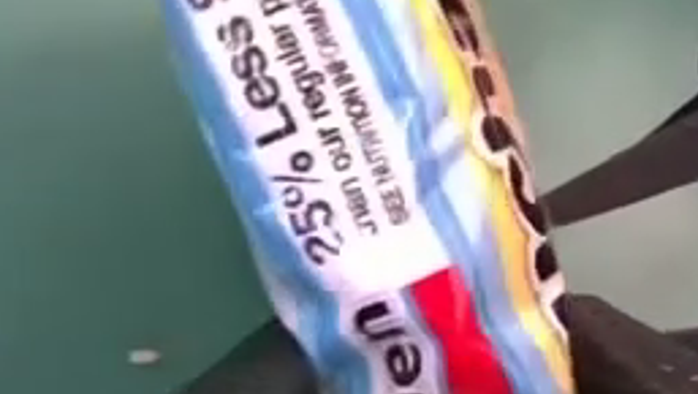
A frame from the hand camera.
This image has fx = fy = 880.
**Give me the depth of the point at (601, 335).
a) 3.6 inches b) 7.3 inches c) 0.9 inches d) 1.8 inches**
a) 3.6 inches

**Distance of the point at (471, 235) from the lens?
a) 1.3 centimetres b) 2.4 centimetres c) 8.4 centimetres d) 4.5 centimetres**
c) 8.4 centimetres

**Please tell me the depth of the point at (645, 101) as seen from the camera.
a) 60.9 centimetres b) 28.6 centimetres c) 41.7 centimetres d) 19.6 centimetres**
b) 28.6 centimetres

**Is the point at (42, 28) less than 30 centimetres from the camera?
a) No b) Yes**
b) Yes

